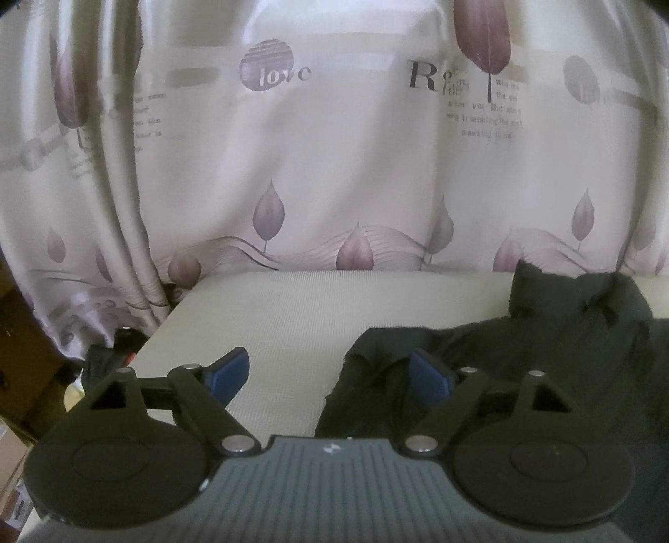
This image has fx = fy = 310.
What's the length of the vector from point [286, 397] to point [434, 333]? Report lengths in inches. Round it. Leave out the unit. 6
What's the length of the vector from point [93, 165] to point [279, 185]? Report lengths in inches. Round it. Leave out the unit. 11
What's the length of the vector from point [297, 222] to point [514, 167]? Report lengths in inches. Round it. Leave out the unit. 13
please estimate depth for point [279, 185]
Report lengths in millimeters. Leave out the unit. 420
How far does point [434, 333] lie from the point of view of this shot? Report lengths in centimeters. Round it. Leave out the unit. 26
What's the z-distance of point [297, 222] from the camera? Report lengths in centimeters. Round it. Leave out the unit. 45
